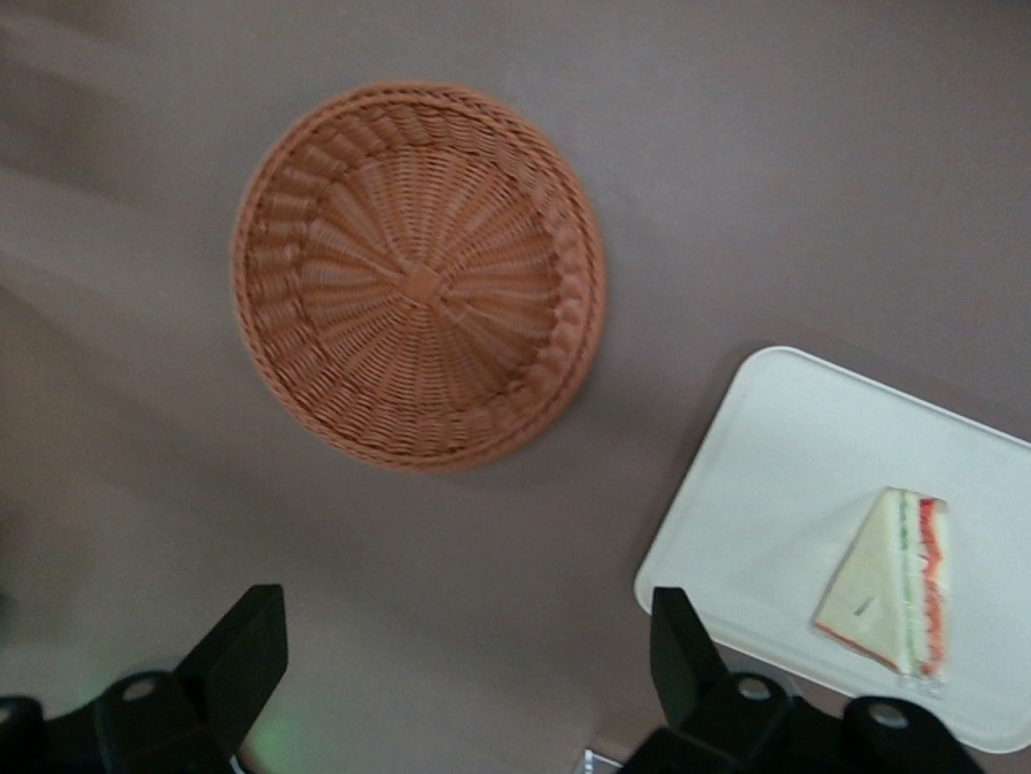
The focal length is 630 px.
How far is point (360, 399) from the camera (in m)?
0.539
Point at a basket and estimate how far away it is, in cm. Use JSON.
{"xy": [419, 274], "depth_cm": 51.2}
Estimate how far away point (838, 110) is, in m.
0.461
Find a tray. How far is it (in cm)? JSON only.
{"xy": [804, 486], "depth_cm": 52.7}
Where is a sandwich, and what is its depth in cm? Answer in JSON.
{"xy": [891, 581], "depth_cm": 53.7}
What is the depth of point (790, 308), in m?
0.497
